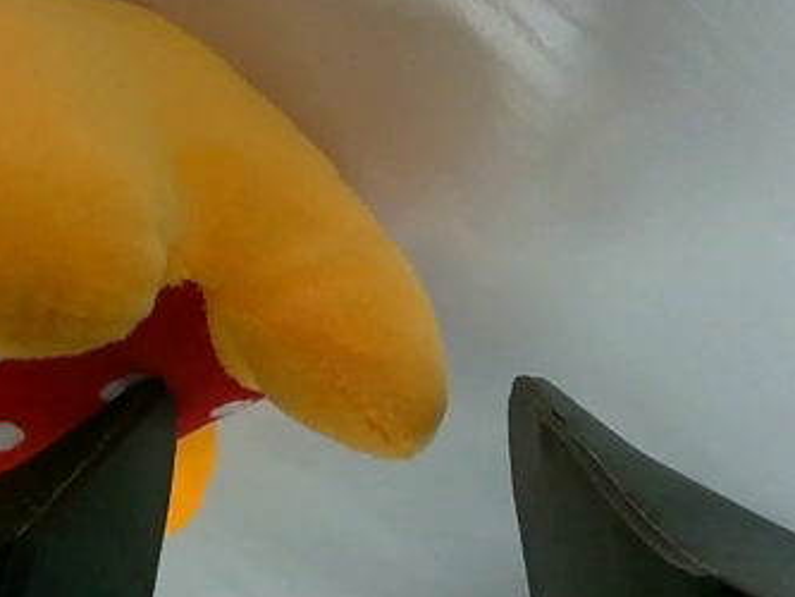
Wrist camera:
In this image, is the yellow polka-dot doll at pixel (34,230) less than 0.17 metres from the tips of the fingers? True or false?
True.
